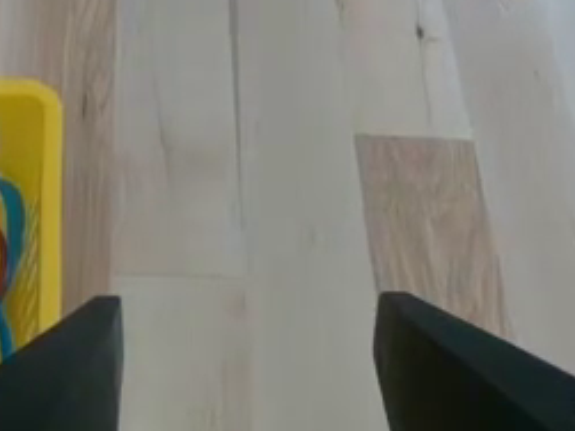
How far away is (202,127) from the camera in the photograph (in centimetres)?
26.3

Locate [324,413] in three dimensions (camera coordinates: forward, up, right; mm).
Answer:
(231, -60, 10)

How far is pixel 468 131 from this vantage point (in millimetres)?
290

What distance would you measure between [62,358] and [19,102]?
0.414 ft

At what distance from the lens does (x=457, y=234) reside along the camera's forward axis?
0.269 metres

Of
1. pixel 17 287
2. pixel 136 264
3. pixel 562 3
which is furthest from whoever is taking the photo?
pixel 562 3

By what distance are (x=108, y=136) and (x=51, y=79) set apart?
3.1 centimetres

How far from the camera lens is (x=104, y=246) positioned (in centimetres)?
23.6

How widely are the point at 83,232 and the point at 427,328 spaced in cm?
16.4

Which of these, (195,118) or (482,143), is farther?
(482,143)

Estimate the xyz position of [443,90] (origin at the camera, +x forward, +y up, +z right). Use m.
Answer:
(0.296, 0.048, 0.059)

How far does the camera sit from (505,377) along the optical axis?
81 millimetres

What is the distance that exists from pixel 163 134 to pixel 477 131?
0.119 m

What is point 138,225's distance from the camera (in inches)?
9.52

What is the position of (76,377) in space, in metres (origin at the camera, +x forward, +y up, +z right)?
(0.076, -0.017, -0.022)

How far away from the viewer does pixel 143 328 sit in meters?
0.228

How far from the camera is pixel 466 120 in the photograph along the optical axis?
0.292 metres

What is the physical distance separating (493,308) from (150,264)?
0.116m

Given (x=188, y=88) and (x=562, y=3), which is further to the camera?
(x=562, y=3)

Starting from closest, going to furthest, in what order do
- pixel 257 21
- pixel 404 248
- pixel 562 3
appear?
pixel 404 248, pixel 257 21, pixel 562 3

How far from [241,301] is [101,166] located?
66 mm

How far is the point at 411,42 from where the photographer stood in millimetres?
302

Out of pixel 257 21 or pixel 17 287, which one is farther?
pixel 257 21
